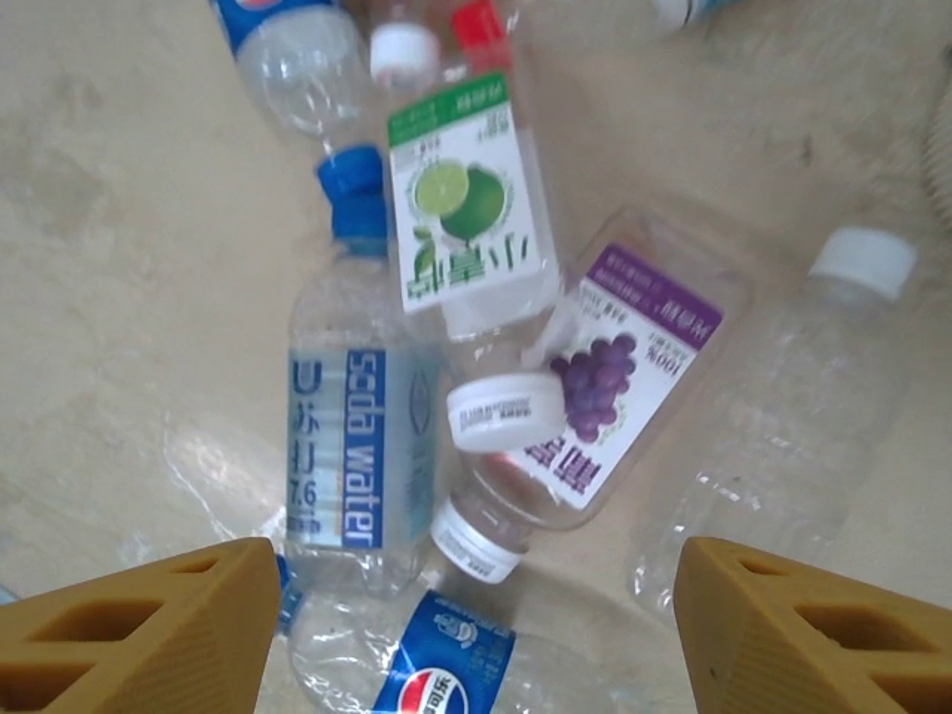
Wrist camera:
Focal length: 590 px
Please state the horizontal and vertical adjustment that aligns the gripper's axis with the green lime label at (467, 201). Left 0.4 cm and up 2.5 cm.
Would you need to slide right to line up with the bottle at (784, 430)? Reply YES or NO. YES.
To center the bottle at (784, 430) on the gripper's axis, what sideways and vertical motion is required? Right 10.8 cm and down 4.4 cm.
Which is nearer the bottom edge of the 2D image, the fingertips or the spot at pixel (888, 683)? The spot at pixel (888, 683).
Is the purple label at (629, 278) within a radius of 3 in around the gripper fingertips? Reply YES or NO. NO.
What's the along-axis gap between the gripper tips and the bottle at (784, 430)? ~10.4 cm.
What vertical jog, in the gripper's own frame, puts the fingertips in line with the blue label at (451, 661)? Down 13.1 cm.
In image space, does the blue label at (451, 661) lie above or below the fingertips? Below.
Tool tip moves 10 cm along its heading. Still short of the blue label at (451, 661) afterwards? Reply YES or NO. NO.
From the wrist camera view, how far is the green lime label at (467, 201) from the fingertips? ~15.1 cm.
